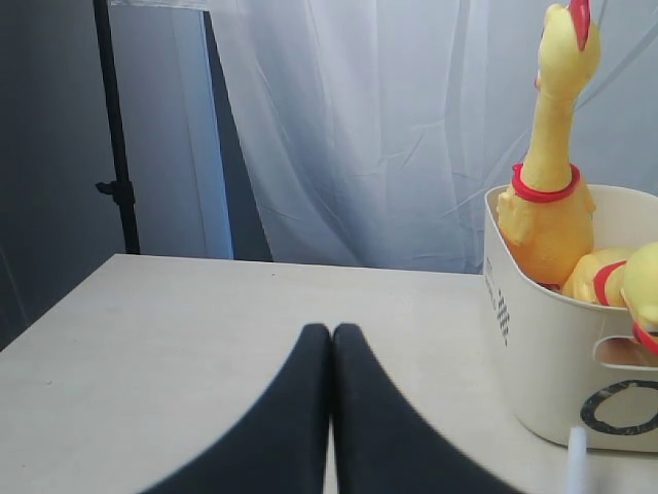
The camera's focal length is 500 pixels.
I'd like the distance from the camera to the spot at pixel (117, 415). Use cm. ~45.7 centimeters
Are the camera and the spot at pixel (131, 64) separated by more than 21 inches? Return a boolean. true
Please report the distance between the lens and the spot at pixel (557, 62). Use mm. ~335 millimeters
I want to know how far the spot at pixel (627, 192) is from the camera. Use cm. ~54.0 centimeters
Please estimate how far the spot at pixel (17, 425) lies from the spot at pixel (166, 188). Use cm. ~75.2 centimeters
